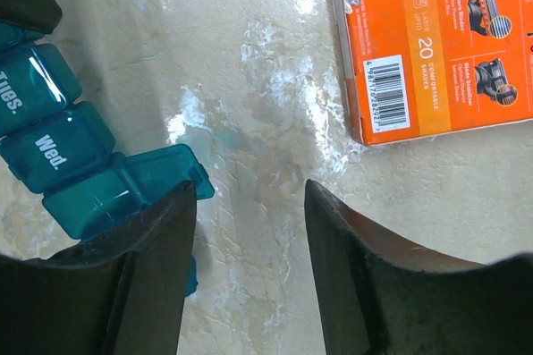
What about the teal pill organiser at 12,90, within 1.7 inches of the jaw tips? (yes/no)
No.

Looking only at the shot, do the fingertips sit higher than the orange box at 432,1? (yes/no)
No.

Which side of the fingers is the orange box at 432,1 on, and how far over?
My estimate is 84 millimetres to the right.

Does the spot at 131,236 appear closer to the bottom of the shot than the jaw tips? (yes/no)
Yes.

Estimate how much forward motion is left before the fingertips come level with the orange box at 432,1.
Still 74 millimetres.

